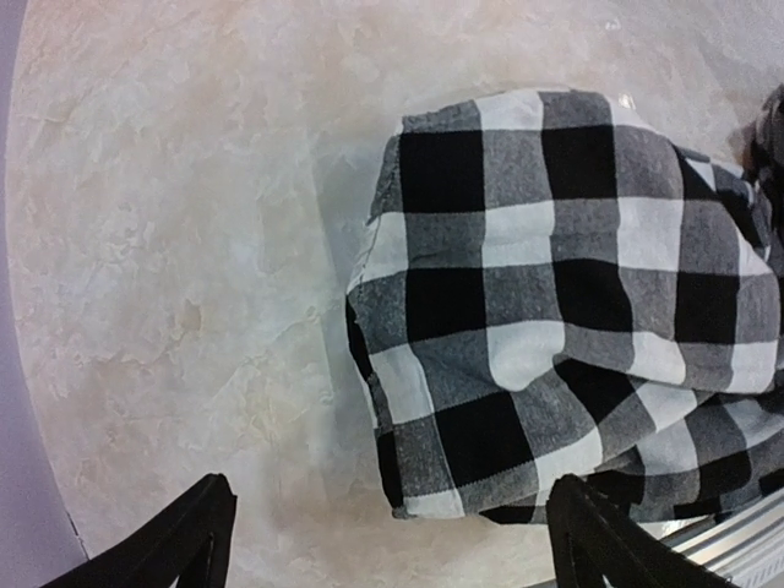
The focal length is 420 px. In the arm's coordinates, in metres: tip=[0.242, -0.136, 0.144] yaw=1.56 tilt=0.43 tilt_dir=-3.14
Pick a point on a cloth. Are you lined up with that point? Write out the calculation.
Cloth: at (565, 305)
Going straight down, the gripper lands at: (391, 392)
Offset right in the picture ≈ 0.085 m
Offset up in the picture ≈ 0.045 m
Picture right, in the arm's axes = (cos(yaw), sin(yaw)) = (cos(1.56), sin(1.56)) = (0.011, 1.000)
Picture up, in the arm's axes = (-sin(yaw), cos(yaw)) = (-1.000, 0.011)
Move = offset right × picture right + offset up × picture up = 0.085 × (0.011, 1.000) + 0.045 × (-1.000, 0.011) = (-0.044, 0.085) m
New position = tip + move = (0.242, -0.136) + (-0.044, 0.085) = (0.198, -0.051) m
Length of the move = √((-0.044)² + 0.085²) = 0.096 m
Lined up (within 0.02 m)? 0.096 ≥ 0.02, so no
